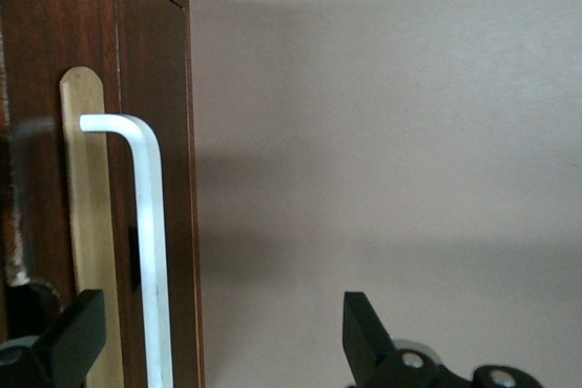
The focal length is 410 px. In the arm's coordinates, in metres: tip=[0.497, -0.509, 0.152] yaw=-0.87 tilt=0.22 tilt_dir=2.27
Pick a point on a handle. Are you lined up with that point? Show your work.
Handle: pixel (152, 248)
Where the gripper would land: (280, 219)
Gap right in the image ≈ -0.035 m
Gap up in the image ≈ 0.022 m, after correcting for the viewing angle (in raw pixels, the point is below the landing spot)
Image right, in the arm's axes = (cos(yaw), sin(yaw)) = (cos(-0.87), sin(-0.87)) = (0.645, -0.764)
Image up, in the arm's axes = (-sin(yaw), cos(yaw)) = (0.764, 0.645)
Move = gap right × image right + gap up × image up = -0.035 × (0.645, -0.764) + 0.022 × (0.764, 0.645) = (-0.006, 0.041) m
Goal = tip + move = (0.497, -0.509) + (-0.006, 0.041) = (0.491, -0.468) m
Distance to move = √((-0.006)² + 0.041²) = 0.041 m
Lined up (within 0.02 m)? 0.041 ≥ 0.02, so no
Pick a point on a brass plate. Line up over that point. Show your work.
Brass plate: pixel (88, 217)
Where the gripper would land: (280, 219)
Gap right in the image ≈ -0.073 m
Gap up in the image ≈ 0.033 m
Image right, in the arm's axes = (cos(yaw), sin(yaw)) = (cos(-0.87), sin(-0.87)) = (0.645, -0.764)
Image up, in the arm's axes = (-sin(yaw), cos(yaw)) = (0.764, 0.645)
Move = gap right × image right + gap up × image up = -0.073 × (0.645, -0.764) + 0.033 × (0.764, 0.645) = (-0.022, 0.077) m
Goal = tip + move = (0.497, -0.509) + (-0.022, 0.077) = (0.475, -0.432) m
Distance to move = √((-0.022)² + 0.077²) = 0.080 m
Lined up before moving (within 0.02 m)? 0.080 ≥ 0.02, so no
